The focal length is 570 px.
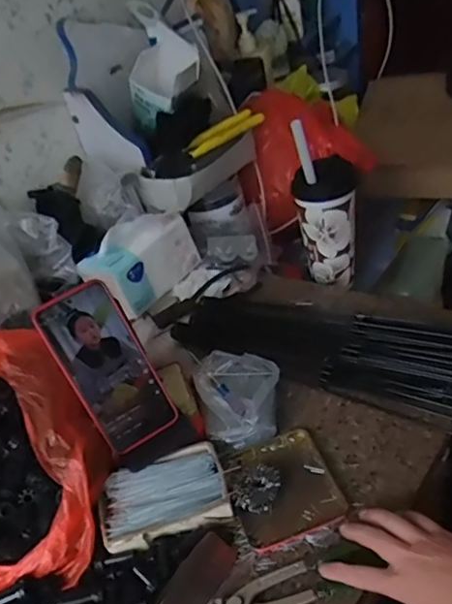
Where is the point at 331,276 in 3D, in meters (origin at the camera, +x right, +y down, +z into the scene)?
(0.158, -0.032, 0.857)

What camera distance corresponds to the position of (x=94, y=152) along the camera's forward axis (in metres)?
0.939

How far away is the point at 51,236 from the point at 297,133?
1.117 ft

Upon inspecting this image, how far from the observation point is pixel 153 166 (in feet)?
2.912

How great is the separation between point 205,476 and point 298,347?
0.237 metres

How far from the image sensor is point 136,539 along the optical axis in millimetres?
510

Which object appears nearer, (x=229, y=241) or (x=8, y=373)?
(x=8, y=373)

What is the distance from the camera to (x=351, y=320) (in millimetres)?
697

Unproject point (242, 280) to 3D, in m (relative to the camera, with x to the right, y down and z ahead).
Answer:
(0.025, -0.026, 0.854)

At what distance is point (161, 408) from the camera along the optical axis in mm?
576

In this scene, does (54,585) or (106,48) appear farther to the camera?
(106,48)

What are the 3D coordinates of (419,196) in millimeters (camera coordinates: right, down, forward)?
(345, -180, 1044)

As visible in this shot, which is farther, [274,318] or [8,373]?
[274,318]

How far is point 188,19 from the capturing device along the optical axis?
888 millimetres

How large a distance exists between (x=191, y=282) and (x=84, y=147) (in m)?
0.289

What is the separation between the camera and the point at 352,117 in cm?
105.8

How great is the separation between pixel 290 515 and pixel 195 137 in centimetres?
58.3

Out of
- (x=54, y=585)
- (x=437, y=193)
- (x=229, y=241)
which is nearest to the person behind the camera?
(x=54, y=585)

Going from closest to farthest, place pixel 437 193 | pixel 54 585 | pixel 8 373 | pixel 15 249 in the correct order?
pixel 54 585
pixel 8 373
pixel 15 249
pixel 437 193

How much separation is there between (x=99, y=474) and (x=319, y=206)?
0.449 m

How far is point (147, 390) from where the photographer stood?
0.572m

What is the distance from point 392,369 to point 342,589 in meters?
0.262

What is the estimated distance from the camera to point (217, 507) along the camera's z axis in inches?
20.56
